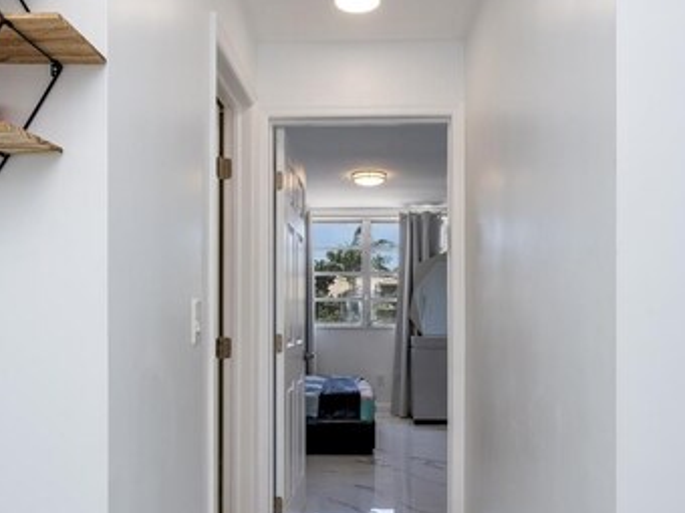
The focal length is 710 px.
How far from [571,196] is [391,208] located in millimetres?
6829

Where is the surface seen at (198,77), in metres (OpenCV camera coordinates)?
(-0.41, -0.51, 2.10)

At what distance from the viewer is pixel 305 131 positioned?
505cm

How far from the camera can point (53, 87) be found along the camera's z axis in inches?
54.6

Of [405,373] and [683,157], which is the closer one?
[683,157]

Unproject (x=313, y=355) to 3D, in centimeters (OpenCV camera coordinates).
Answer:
(-33, 112, 799)

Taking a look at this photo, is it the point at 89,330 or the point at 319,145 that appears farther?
the point at 319,145

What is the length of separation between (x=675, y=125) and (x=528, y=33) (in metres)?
0.79

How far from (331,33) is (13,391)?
2.22 m

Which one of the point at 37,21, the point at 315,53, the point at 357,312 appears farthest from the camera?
the point at 357,312

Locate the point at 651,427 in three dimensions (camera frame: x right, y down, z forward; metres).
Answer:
(0.55, 0.31, 1.26)

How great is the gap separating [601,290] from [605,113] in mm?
329

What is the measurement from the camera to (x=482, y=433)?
261 cm

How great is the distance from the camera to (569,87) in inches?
62.5

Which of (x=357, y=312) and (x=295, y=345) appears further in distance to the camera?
(x=357, y=312)

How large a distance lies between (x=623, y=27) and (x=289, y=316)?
245cm

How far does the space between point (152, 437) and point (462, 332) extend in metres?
1.75

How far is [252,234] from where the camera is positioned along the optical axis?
3.11m

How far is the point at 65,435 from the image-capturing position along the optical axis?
1358mm

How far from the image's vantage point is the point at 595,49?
4.66 feet

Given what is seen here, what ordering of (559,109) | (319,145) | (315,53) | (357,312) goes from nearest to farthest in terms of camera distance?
1. (559,109)
2. (315,53)
3. (319,145)
4. (357,312)

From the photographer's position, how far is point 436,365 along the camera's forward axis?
724cm

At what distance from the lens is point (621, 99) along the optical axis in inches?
51.4
